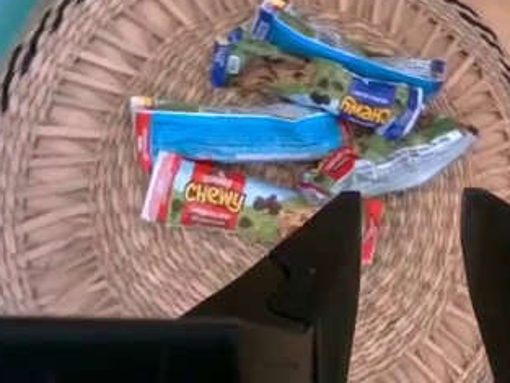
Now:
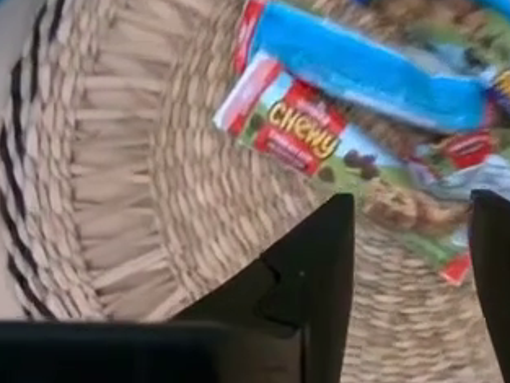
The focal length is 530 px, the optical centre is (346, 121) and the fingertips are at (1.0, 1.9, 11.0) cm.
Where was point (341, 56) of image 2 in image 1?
[222, 131]
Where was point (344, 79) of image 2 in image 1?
[232, 147]
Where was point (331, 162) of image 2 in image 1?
[245, 212]
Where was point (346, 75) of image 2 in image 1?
[232, 144]
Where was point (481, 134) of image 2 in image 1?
[344, 149]
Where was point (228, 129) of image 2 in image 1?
[156, 219]
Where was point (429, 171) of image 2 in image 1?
[317, 190]
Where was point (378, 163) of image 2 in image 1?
[279, 199]
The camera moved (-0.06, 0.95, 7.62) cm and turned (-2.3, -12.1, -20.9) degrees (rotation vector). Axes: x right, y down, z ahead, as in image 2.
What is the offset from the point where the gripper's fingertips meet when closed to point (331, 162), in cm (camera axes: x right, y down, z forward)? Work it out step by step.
Match in image 1: (245, 212)
Lens distortion: small
Corrected for the turn = (245, 212) rotated by (2.3, 12.1, 20.9) degrees = (335, 168)
Shift in y = 168 − 162 = 6 px, too small to triangulate
Estimated depth ≈ 24.2 cm
Right of the camera = (x − centre x) × depth / focal length = (331 − 346) × 24.2 / 530 = -0.7 cm
Down from the camera = (y − centre y) × depth / focal length = (162 − 121) × 24.2 / 530 = 1.9 cm
Offset = (right, down, depth) − fingertips = (-0.7, 1.9, 24.2) − (1.0, 1.9, 11.0) = (-1.7, 0.0, 13.2) cm
Would closing now pinch that exact spot? no
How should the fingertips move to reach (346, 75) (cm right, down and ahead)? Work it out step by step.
Match in image 1: (232, 144)
Lens distortion: small
Corrected for the turn = (232, 144) rotated by (2.3, 12.1, 20.9) degrees = (346, 102)
Shift in y = 102 − 75 = 27 px
Pixels from centre = 102 − 121 = -19 px
Depth = (focal length × move down − pixels from centre × move ahead) / shift = (530 × 0.95 − (-19) × 7.62) / 27 = (503.5 − (-144.78)) / 27 = 648.28 / 27 = 24.0 cm
Right of the camera = (x − centre x) × depth / focal length = (346 − 346) × 24.0 / 530 = 0.0 cm
Down from the camera = (y − centre y) × depth / focal length = (75 − 121) × 24.0 / 530 = -2.1 cm
Offset = (right, down, depth) − fingertips = (0.0, -2.1, 24.0) − (1.0, 1.9, 11.0) = (-1.0, -4.0, 13.0) cm
Would closing now pinch that exact spot? no
